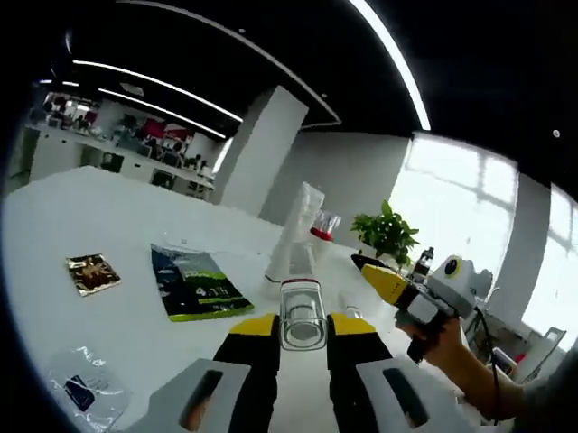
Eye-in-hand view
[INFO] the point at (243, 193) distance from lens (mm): 2487
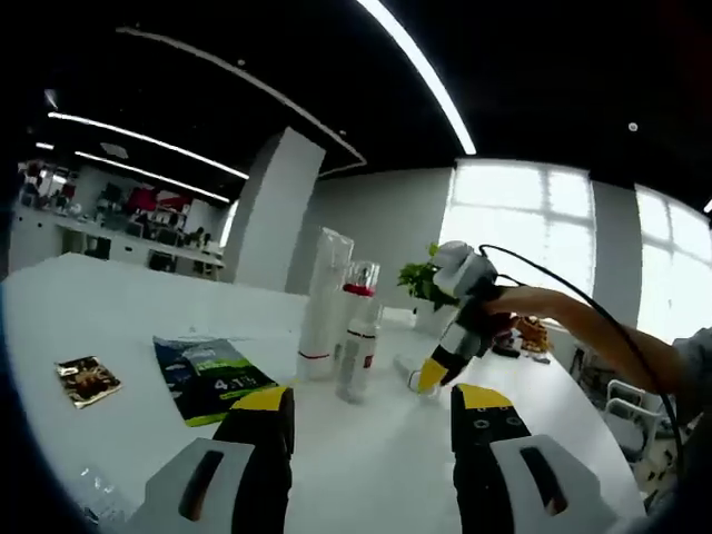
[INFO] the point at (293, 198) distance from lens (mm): 2572
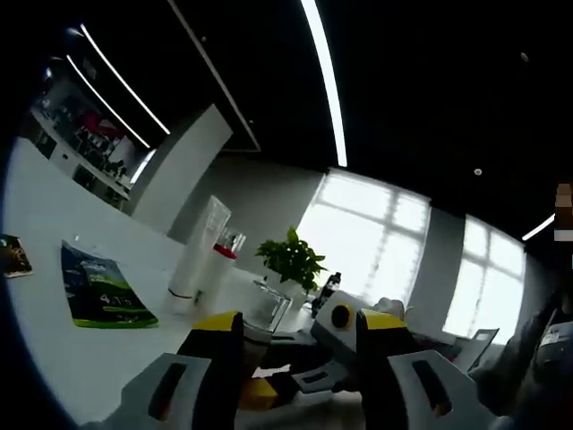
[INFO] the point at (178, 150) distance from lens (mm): 2015
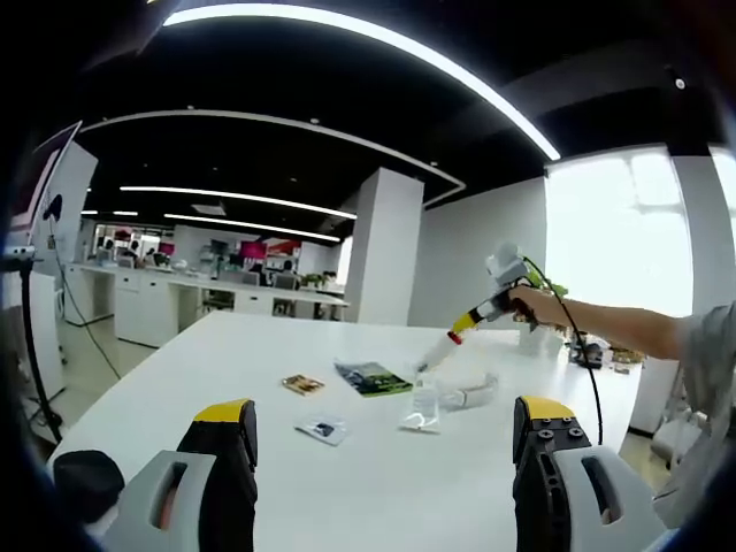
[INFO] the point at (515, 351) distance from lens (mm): 938
